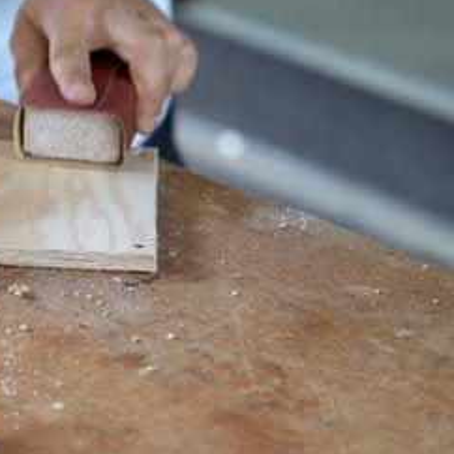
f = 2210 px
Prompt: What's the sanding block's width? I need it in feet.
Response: About 0.2 ft.

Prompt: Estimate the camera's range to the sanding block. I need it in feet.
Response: About 4.4 ft.

